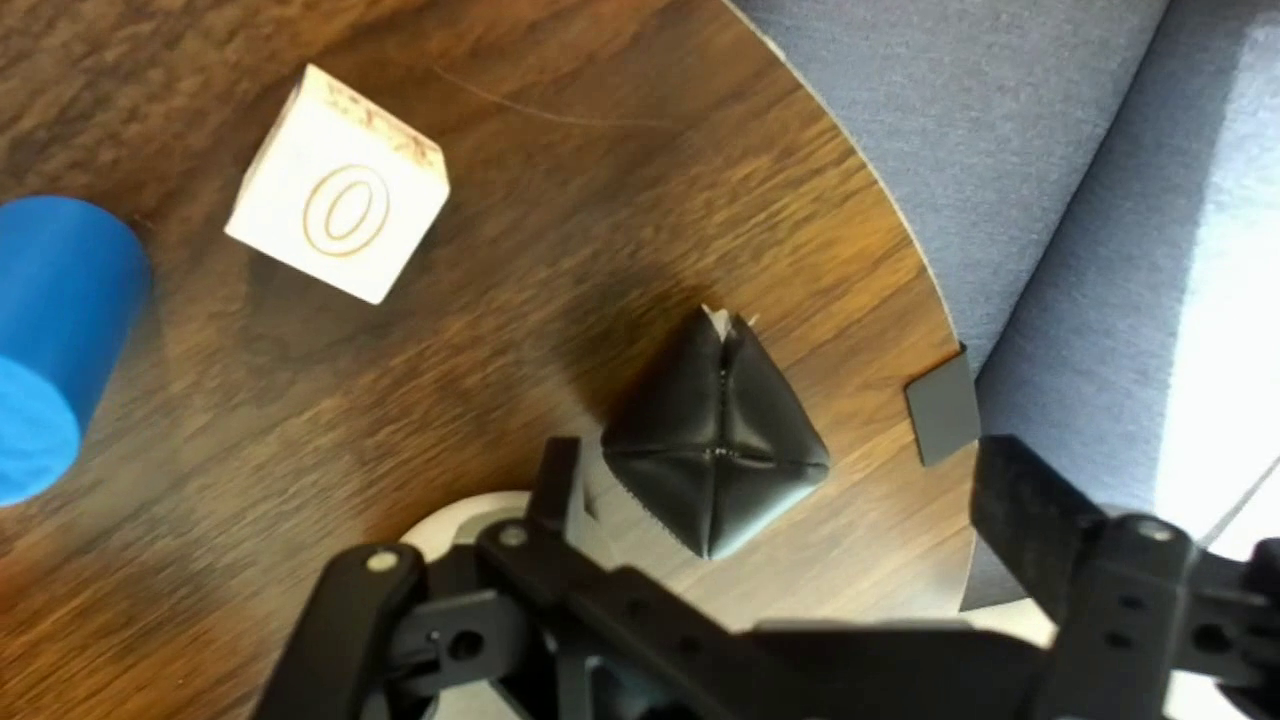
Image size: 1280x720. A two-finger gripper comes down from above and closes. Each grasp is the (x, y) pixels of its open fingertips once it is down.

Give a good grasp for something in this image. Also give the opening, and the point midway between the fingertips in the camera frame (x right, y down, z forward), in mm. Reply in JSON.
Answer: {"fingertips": [[206, 92], [449, 234]], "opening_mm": 53, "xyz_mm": [-64, -41, 154]}

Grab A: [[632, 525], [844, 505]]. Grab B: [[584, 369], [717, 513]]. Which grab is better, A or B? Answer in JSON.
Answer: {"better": "B", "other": "slips"}

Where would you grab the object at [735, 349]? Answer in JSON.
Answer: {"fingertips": [[563, 419], [813, 415]]}

